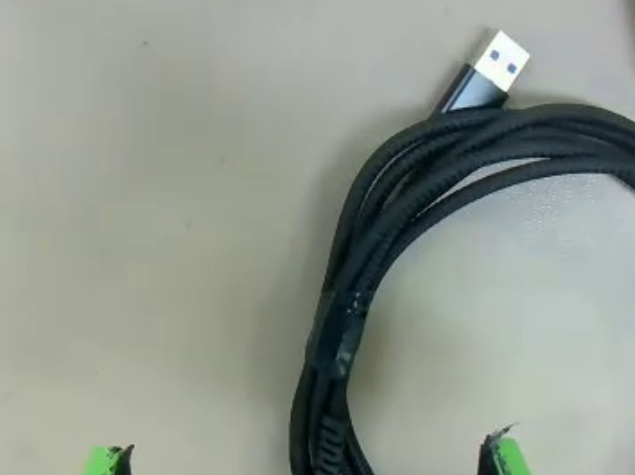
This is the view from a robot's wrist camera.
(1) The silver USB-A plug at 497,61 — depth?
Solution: 6.3in
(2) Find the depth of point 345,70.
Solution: 6.5in
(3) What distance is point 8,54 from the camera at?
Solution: 6.4in
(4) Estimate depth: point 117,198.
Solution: 6.8in
